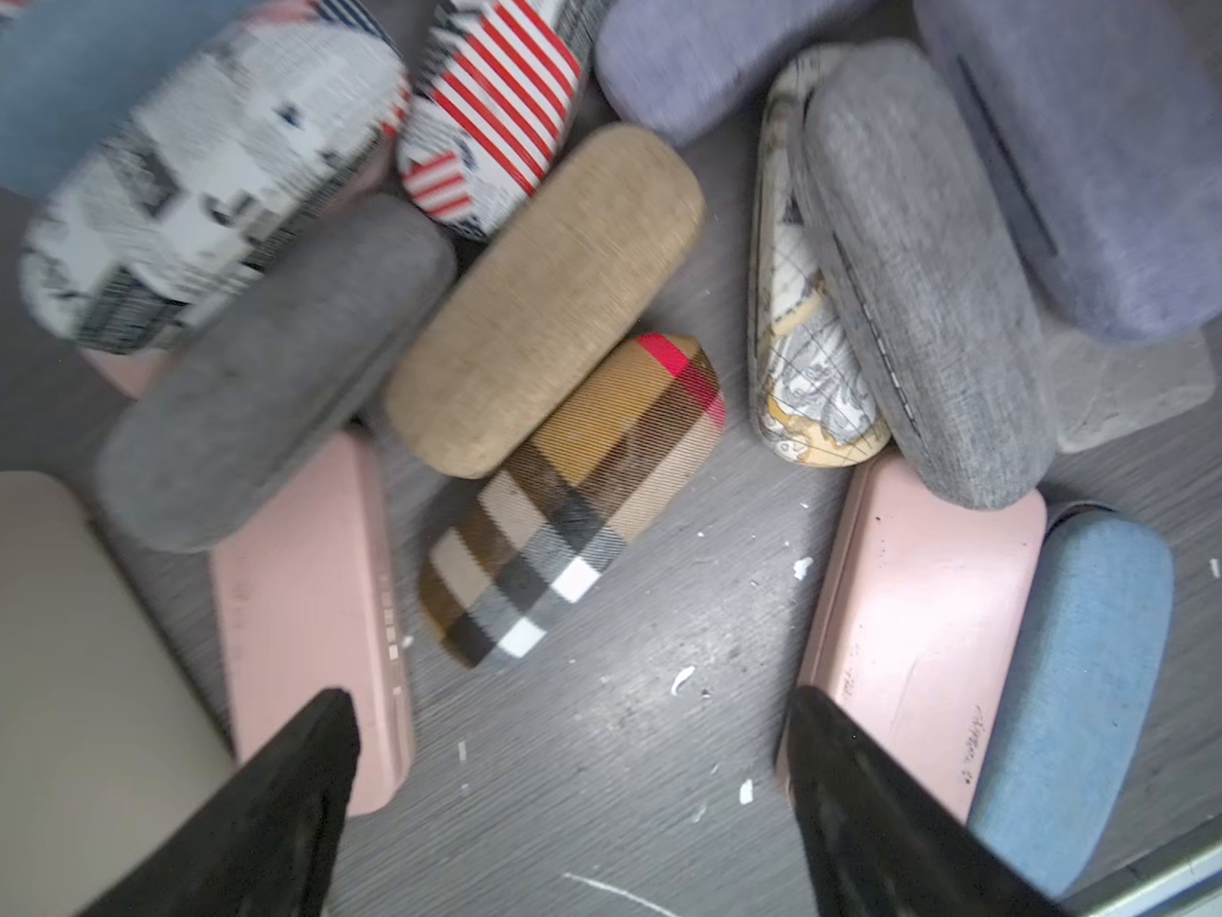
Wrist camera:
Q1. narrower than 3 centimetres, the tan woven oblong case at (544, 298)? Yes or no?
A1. No

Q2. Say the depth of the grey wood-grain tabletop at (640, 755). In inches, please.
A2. 10.2

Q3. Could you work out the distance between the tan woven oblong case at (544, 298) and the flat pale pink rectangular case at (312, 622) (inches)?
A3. 6.2

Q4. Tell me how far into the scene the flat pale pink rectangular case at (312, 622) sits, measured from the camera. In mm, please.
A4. 225

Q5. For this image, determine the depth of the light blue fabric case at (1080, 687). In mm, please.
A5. 225

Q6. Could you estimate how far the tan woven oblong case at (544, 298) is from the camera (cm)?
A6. 21.1

